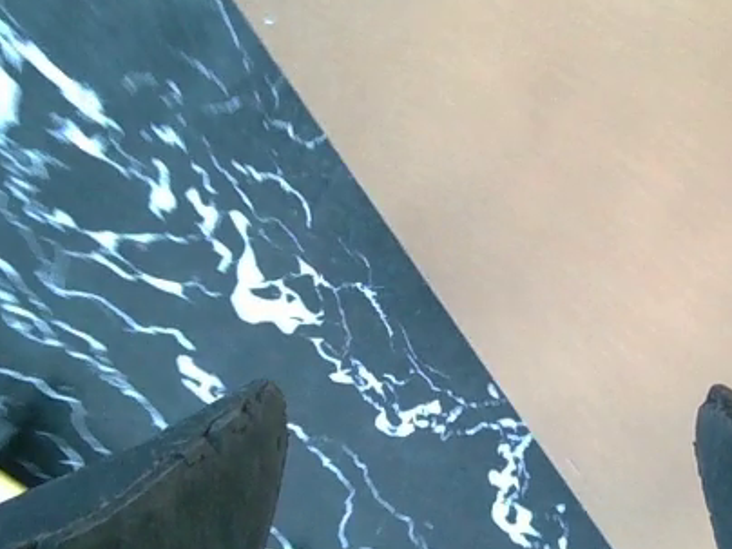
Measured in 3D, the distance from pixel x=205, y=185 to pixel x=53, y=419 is 14.4 cm.
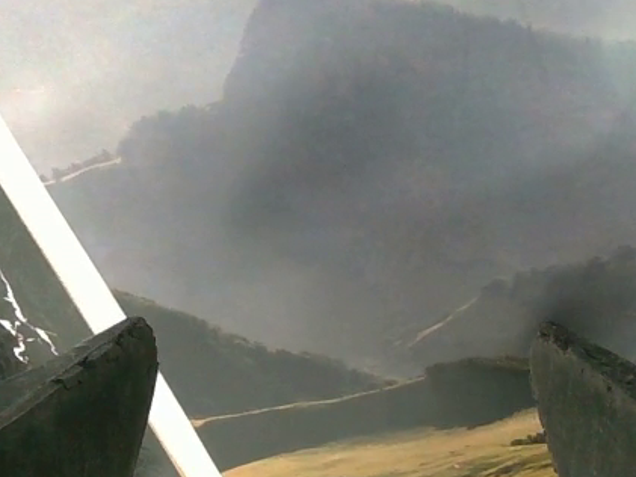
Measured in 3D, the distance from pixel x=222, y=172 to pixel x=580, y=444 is 9.8 cm.
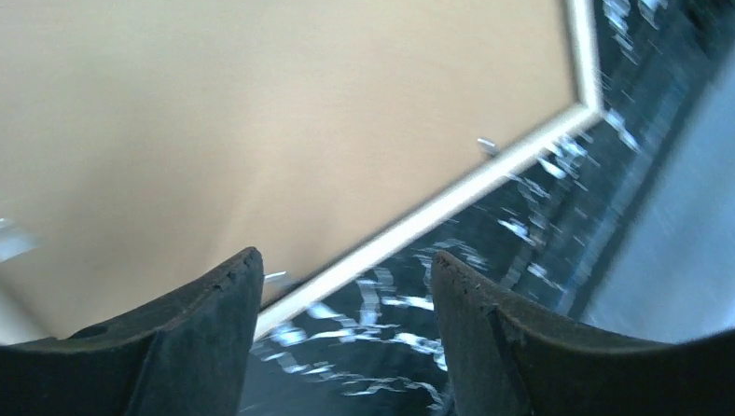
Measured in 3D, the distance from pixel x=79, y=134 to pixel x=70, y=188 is 2.9 cm.
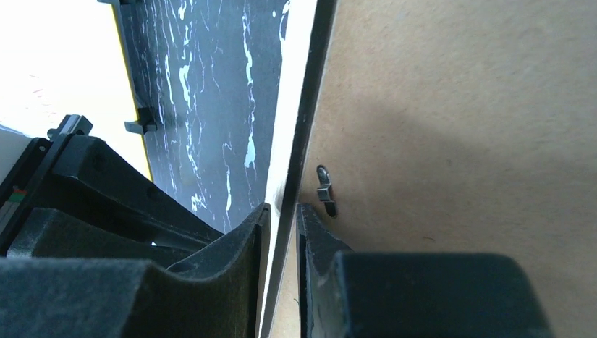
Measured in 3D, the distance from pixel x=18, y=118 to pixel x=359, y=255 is 54.6 cm.
